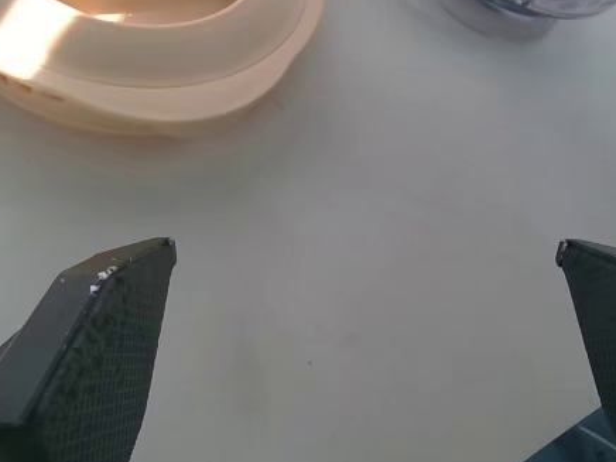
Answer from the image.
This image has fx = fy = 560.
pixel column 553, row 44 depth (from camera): 0.260 m.
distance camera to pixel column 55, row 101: 0.160 m.
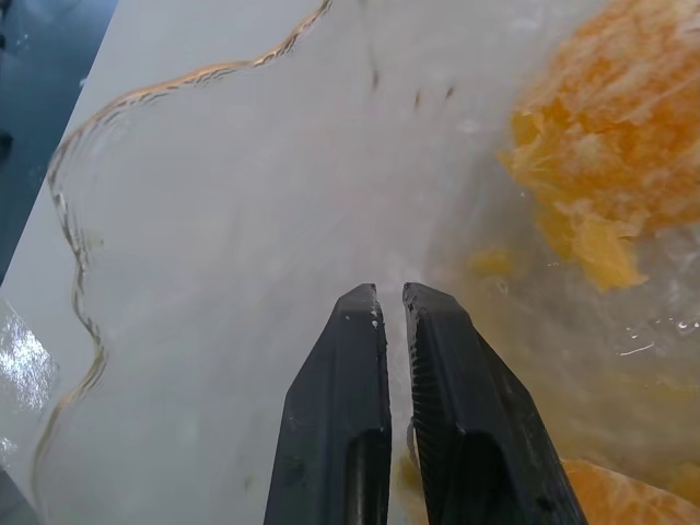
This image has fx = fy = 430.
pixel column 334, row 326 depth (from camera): 0.079 m.
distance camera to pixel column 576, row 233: 0.105 m.
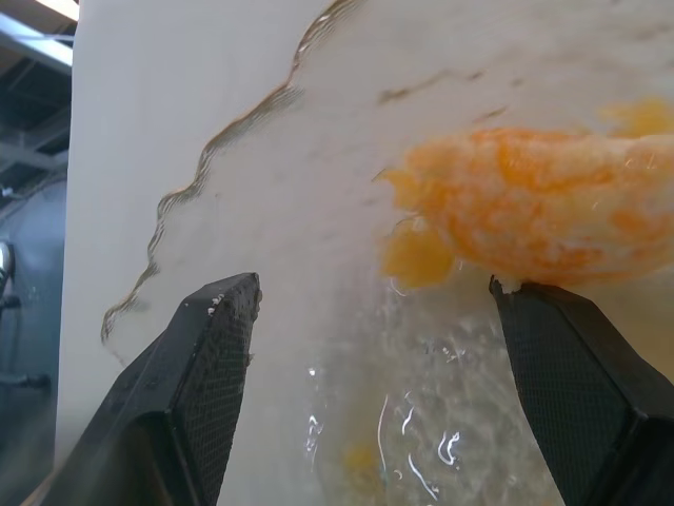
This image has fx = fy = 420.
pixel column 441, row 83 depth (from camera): 0.121 m.
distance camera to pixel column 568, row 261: 0.073 m.
